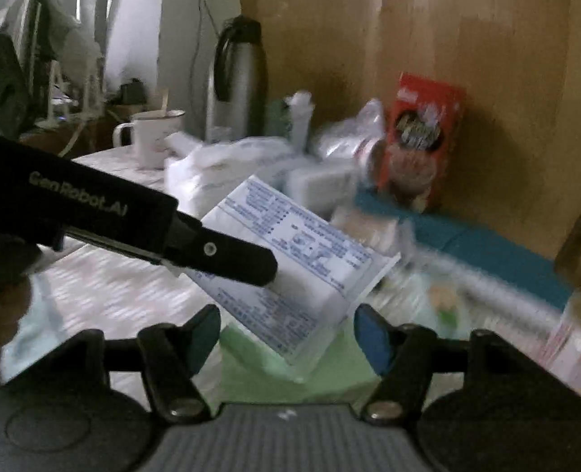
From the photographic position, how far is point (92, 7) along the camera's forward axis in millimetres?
766

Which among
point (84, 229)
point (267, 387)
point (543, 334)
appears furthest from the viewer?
point (543, 334)

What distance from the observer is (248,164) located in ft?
1.11

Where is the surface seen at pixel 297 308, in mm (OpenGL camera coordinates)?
(3, -33, -150)

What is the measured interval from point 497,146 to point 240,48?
46.1 centimetres

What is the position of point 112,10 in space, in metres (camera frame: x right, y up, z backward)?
(-0.558, 0.710, -0.759)

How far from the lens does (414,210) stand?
0.45 meters

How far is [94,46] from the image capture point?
2.260ft

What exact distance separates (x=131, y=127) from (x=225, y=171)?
0.26 meters

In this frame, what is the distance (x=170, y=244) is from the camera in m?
0.11

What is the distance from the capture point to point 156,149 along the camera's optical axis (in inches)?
18.39

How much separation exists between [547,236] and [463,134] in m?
0.21

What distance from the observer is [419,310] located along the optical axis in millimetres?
241

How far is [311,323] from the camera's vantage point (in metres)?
0.15

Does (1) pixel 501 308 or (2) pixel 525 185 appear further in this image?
(2) pixel 525 185

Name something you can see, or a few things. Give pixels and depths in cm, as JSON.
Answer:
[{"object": "green cloth", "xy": [256, 378], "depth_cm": 18.1}]

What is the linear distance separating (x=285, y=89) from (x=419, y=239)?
45.4 centimetres

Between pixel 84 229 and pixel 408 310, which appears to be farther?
pixel 408 310
